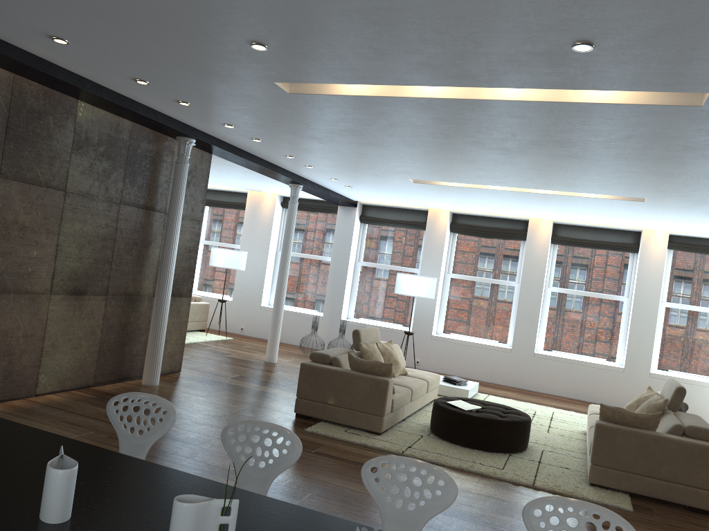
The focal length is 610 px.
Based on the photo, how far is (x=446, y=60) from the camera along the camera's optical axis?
379cm

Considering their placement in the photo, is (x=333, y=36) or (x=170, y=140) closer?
(x=333, y=36)

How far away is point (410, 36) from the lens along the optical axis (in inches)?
138

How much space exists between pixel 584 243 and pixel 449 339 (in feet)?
9.54

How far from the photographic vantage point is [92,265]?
6.38 meters

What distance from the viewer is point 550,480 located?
5494mm

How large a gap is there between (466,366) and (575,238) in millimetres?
2983

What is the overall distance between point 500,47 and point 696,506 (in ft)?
13.9

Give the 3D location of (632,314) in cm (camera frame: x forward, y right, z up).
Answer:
(1021, 462, -82)

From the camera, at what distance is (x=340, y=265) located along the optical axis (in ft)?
39.6

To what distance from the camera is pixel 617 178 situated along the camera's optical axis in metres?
6.51

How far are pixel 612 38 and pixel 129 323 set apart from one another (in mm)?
5784

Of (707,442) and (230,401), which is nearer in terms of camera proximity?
(707,442)

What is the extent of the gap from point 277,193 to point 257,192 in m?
0.48

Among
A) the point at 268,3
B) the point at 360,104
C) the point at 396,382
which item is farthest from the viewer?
the point at 396,382

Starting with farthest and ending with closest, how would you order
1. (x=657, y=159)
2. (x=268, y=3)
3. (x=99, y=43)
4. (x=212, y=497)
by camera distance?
(x=657, y=159) → (x=99, y=43) → (x=268, y=3) → (x=212, y=497)

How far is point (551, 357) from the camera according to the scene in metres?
10.6

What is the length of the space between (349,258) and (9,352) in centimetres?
720

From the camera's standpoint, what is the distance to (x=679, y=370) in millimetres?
10219

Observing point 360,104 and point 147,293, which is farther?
point 147,293

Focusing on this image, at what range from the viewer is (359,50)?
12.6ft

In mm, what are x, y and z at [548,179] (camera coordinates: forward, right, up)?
(7079, 2231, 994)

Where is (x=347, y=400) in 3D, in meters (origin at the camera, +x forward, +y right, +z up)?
(6.34, -0.08, -1.40)
